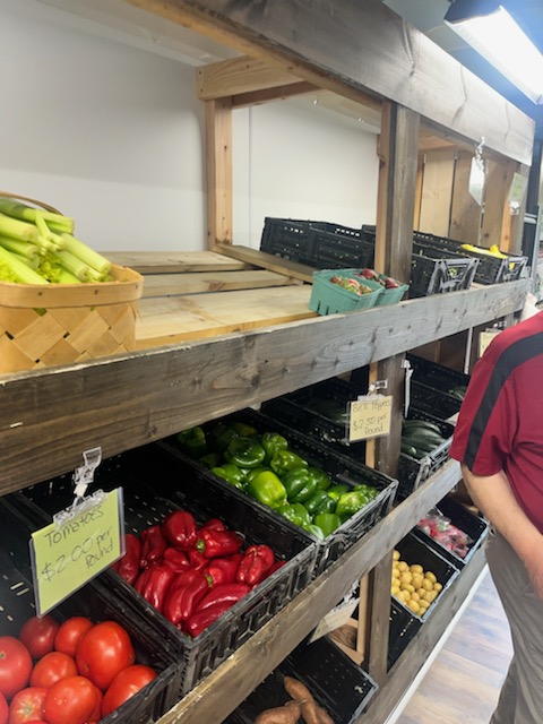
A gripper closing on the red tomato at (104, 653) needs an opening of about 8 cm.
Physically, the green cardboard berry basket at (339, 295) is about 12 cm in length.
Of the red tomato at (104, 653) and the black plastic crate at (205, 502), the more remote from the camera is the black plastic crate.
